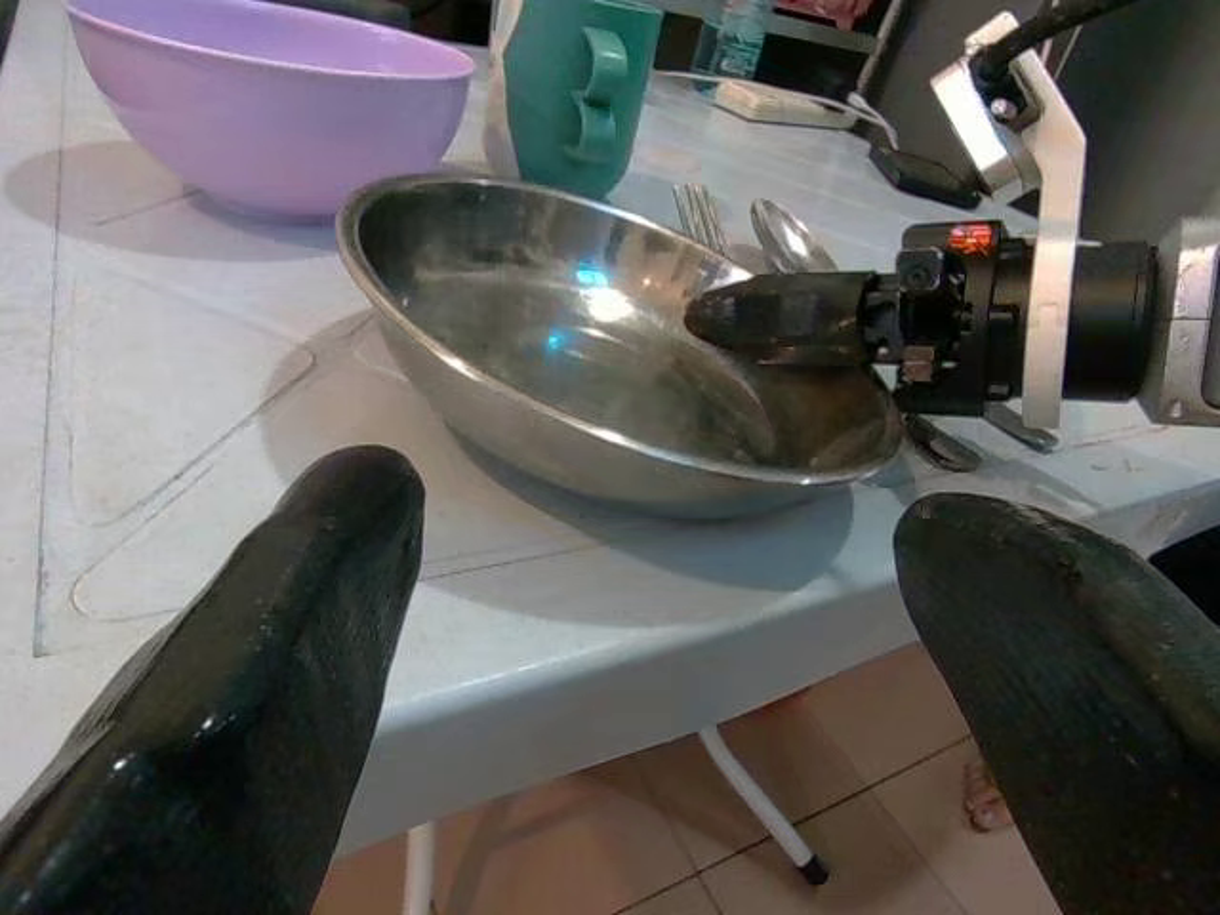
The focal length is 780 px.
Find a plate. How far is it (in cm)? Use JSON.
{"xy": [574, 344], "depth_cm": 26.2}
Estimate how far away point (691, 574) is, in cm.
18.3
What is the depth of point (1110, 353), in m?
0.210
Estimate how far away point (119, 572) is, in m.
0.147
